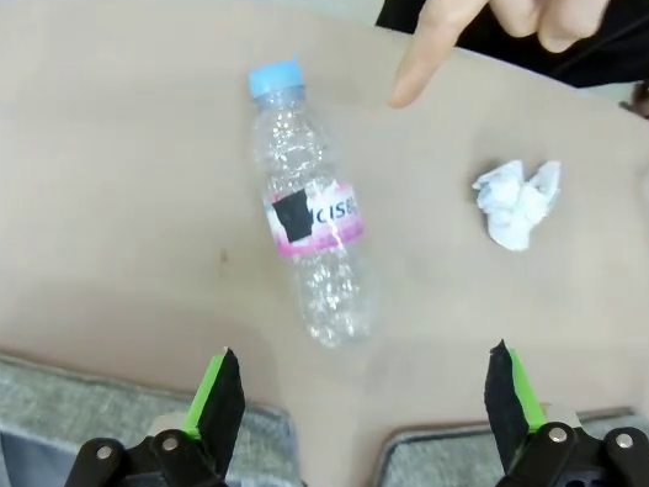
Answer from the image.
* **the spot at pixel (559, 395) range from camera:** 34 cm
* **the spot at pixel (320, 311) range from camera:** 27 cm
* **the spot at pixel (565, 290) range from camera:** 33 cm
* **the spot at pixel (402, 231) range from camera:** 30 cm
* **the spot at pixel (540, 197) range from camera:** 27 cm
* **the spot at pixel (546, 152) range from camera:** 31 cm
